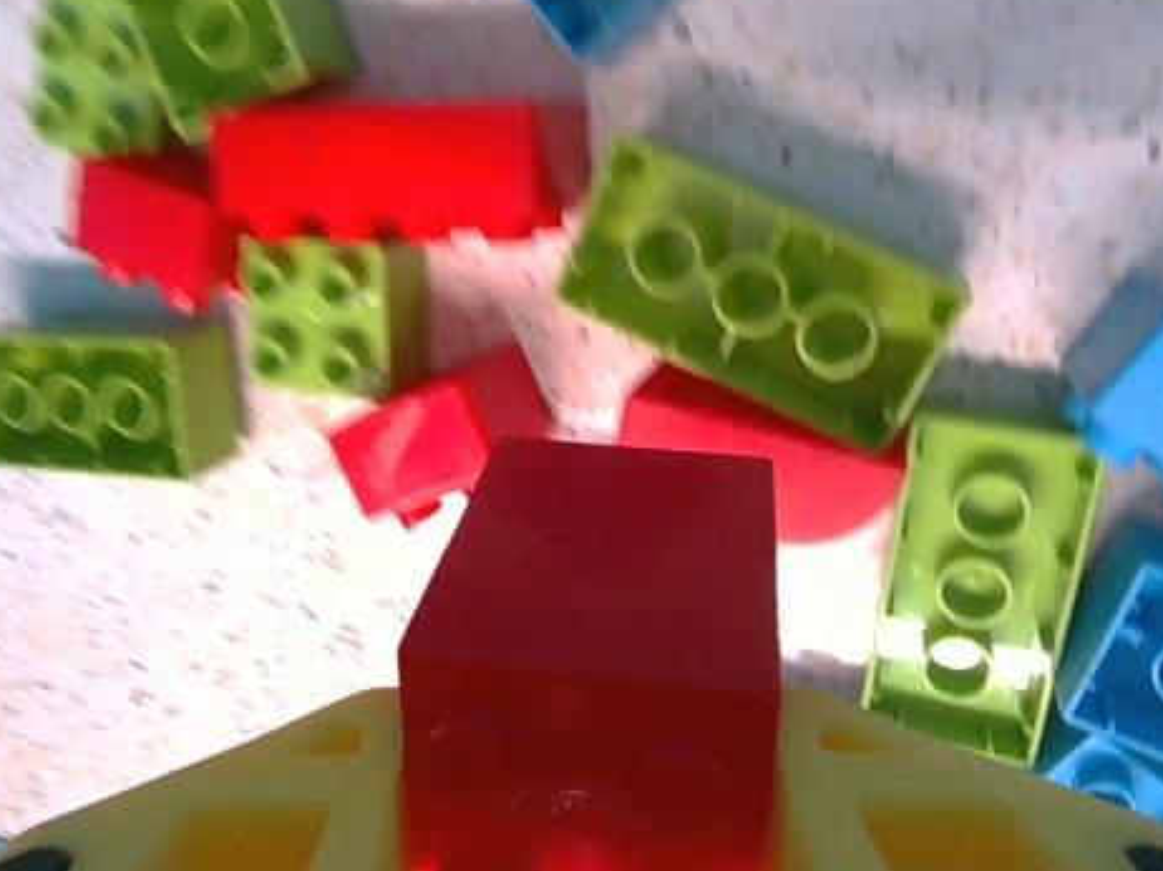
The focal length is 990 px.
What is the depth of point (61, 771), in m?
0.283
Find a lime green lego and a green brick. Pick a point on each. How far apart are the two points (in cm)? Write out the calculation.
Lime green lego: pixel (1000, 499), depth ≈ 17.4 cm
Green brick: pixel (753, 293), depth ≈ 16.9 cm
Gap in the image plane ≈ 5.8 cm
Depth gap = 17.4 - 16.9 = 0.5 cm
Distance = √(gap in the image plane² + depth gap²) = √(5.8² + 0.5²) = 5.8 cm
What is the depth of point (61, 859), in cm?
6.2
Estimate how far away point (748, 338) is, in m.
0.171
